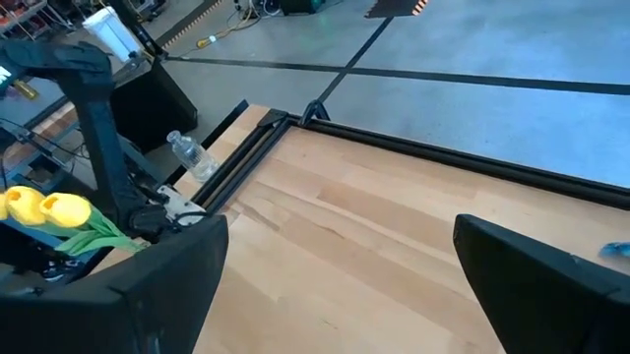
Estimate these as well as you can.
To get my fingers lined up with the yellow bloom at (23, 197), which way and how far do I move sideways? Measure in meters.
Left 0.304 m.
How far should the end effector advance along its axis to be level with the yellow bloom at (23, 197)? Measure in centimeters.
19.5 cm.
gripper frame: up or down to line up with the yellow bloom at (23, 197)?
Down.
